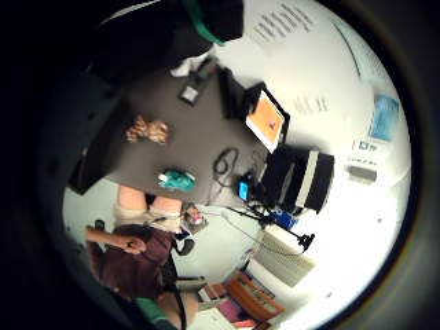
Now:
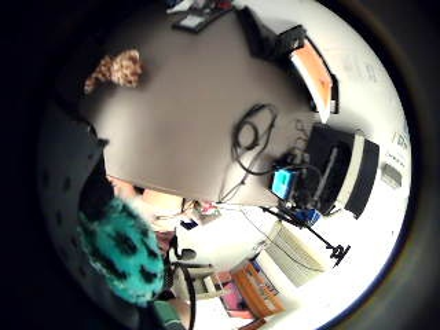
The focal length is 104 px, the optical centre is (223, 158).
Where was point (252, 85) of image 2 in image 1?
[223, 138]
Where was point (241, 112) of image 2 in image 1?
[217, 154]
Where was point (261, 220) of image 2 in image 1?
[245, 229]
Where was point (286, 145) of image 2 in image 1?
[247, 167]
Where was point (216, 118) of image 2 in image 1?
[205, 159]
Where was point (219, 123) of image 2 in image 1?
[206, 161]
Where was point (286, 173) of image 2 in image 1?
[245, 186]
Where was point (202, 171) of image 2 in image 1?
[198, 186]
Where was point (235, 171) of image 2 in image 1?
[215, 185]
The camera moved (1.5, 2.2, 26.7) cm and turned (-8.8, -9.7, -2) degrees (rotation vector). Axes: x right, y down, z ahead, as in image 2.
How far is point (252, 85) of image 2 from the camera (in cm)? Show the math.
Same point in image 1: (223, 138)
Lens distortion: too large to triangulate
Depth by eye ≈ 25.8 cm
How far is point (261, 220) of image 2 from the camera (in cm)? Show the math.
Same point in image 1: (245, 229)
Lens distortion: too large to triangulate
Depth by eye ≈ 184.2 cm
